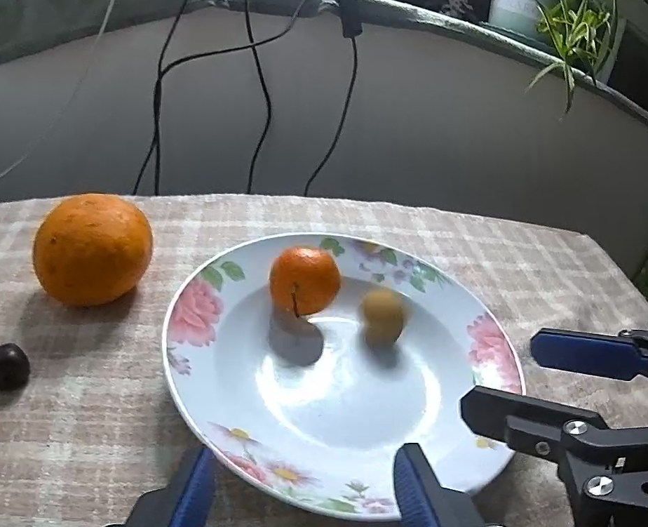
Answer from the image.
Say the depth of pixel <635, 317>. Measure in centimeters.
33.6 cm
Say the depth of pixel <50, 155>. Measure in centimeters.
42.5 cm
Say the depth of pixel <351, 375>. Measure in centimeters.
21.3 cm
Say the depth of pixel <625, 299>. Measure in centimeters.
36.2 cm
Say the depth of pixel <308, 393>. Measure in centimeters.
19.8 cm
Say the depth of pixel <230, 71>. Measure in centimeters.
42.2 cm
